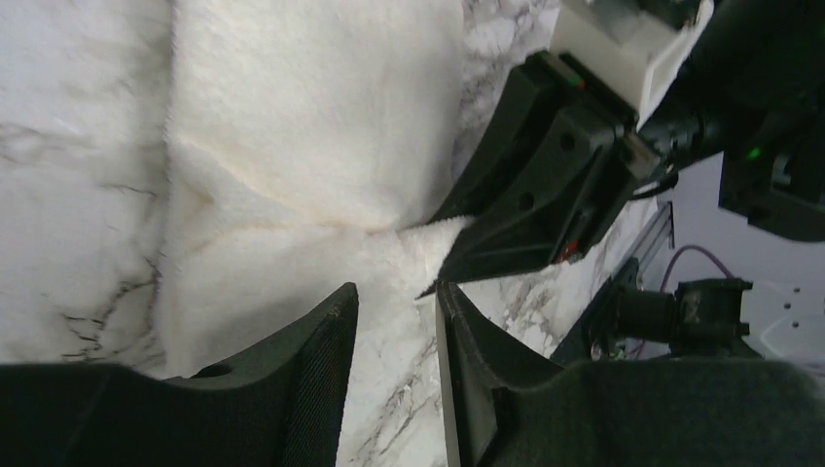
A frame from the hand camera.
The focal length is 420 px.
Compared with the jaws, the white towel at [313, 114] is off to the left.
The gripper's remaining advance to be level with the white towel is 3 inches.
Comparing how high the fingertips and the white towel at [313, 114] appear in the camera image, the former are lower.
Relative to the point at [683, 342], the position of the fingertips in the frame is higher.
